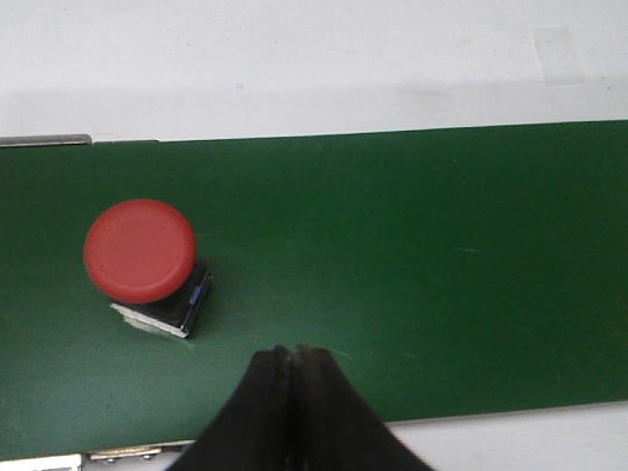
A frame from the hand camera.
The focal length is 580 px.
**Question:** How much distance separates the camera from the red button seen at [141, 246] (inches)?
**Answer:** That's 8.0 inches.

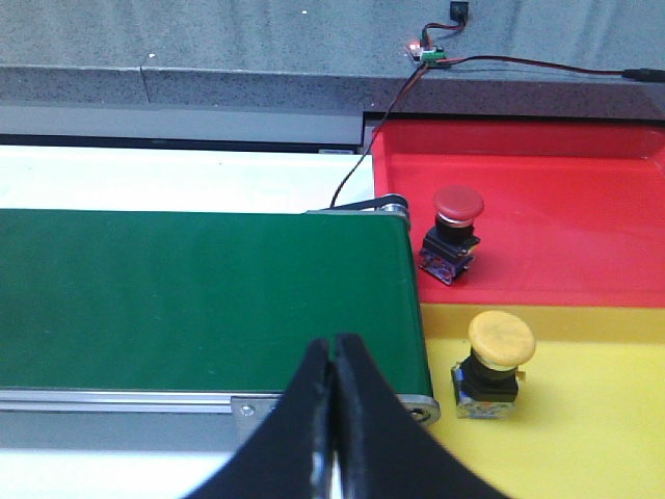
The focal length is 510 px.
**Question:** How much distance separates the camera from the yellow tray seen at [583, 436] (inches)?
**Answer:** That's 13.0 inches.

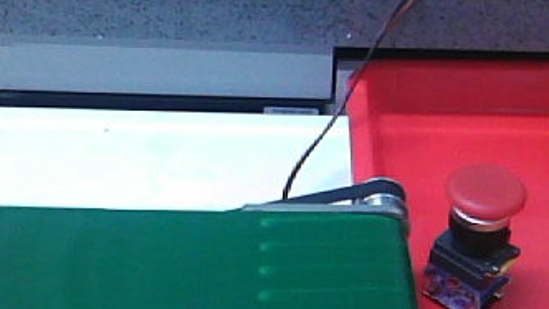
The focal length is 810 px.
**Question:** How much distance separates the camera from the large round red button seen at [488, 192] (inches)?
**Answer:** That's 15.0 inches.

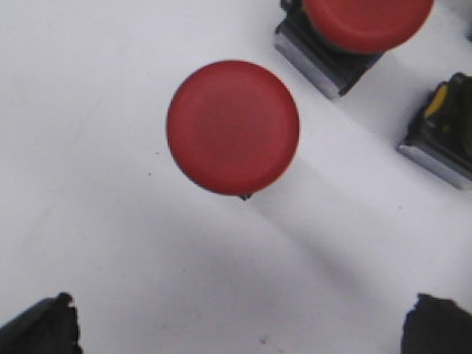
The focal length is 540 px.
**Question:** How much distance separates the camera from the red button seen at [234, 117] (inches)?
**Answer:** That's 6.1 inches.

